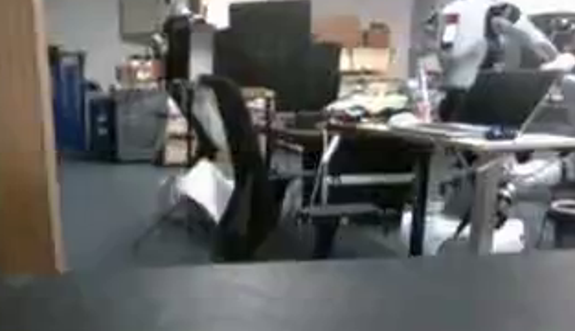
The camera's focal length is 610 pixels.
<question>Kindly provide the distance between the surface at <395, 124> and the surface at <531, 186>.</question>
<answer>0.50 meters</answer>
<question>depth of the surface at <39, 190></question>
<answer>1.04 meters</answer>
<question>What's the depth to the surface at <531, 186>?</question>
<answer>2.25 meters</answer>
